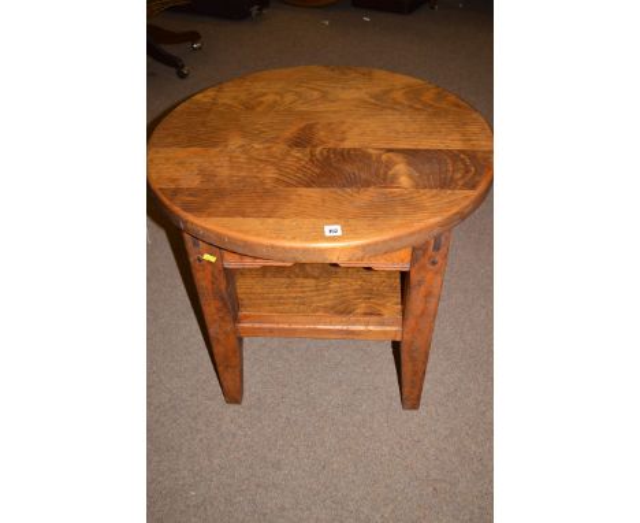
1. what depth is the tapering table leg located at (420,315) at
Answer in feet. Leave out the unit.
5.4
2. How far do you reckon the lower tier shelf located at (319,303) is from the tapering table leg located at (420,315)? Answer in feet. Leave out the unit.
0.8
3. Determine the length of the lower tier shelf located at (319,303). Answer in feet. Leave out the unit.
1.1
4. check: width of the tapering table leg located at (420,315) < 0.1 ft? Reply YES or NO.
NO
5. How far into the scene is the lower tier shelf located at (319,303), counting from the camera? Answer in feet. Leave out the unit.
5.8
